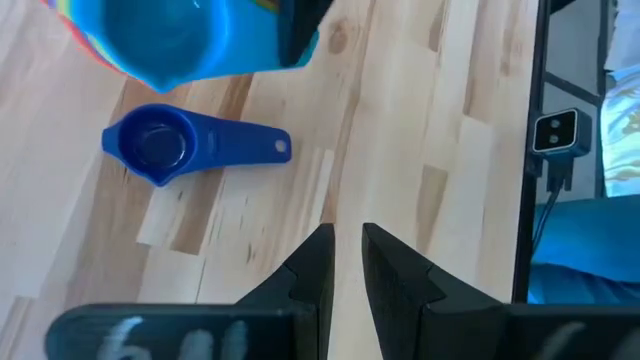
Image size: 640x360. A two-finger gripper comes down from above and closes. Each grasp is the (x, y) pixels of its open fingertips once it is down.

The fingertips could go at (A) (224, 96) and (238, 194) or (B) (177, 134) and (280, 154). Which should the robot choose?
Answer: A

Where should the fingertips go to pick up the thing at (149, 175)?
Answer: [[197, 103], [217, 184]]

